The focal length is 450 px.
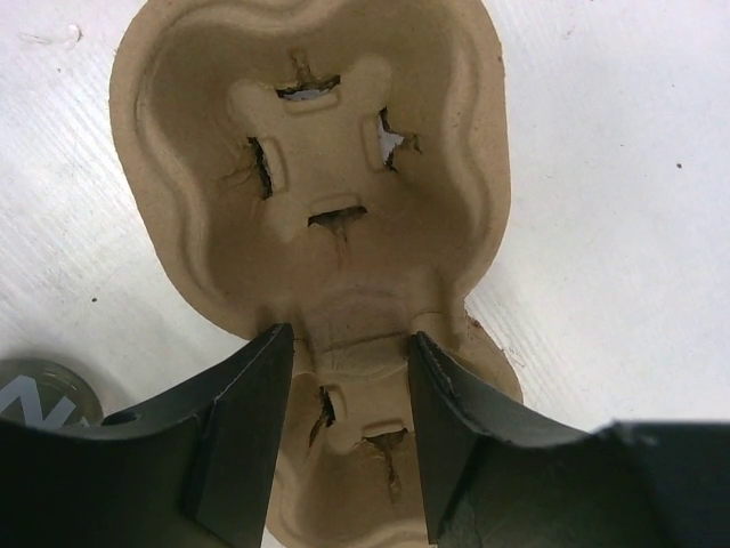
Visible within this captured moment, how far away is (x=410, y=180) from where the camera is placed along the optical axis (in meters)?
0.155

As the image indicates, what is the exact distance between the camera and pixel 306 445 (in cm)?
18.2

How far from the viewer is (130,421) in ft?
0.218

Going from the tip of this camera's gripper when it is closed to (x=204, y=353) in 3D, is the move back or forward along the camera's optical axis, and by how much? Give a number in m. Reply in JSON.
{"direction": "forward", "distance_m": 0.069}

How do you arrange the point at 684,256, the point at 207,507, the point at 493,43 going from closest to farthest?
1. the point at 207,507
2. the point at 493,43
3. the point at 684,256

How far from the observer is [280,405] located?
13.1 centimetres

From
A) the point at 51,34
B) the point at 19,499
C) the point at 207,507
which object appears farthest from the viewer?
the point at 51,34

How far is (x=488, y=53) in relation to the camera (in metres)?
0.116

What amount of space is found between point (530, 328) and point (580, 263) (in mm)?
40

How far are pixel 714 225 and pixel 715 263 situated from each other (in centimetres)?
2.1

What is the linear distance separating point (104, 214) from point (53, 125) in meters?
0.038

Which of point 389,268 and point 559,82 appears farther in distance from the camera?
point 559,82

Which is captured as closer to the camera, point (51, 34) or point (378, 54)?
point (378, 54)

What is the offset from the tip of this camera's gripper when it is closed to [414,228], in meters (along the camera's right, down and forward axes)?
(0.023, -0.034, 0.004)

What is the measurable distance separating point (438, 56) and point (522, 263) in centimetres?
11.9

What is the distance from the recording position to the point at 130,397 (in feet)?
0.734

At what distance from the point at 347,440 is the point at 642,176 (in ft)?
0.592

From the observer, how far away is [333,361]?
0.484 ft

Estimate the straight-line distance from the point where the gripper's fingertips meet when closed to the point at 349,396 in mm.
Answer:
62

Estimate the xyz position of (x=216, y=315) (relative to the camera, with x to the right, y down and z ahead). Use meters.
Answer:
(-0.045, 0.011, 0.138)

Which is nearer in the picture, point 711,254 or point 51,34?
point 51,34

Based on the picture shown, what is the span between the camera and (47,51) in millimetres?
166

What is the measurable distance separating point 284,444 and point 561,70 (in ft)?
0.608

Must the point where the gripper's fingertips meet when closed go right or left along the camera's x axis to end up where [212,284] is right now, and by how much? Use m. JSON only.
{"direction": "left", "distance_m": 0.040}

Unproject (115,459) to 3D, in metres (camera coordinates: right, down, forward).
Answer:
(-0.026, 0.019, 0.047)

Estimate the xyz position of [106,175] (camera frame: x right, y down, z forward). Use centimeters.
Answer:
(-10.6, -4.3, 18.4)

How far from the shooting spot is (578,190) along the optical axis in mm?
202
